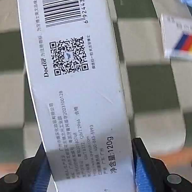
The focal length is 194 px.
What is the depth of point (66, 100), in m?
0.09
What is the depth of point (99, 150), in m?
0.10
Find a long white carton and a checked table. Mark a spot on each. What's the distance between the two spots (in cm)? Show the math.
Long white carton: pixel (74, 78), depth ≈ 9.3 cm
Checked table: pixel (154, 104), depth ≈ 27.8 cm
Difference across the image ≈ 10.4 cm
Depth difference = 27.8 − 9.3 = 18.5 cm
Total distance = √(difference across the image² + depth difference²) = √(10.4² + 18.5²) = 21.2 cm
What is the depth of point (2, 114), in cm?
26.6
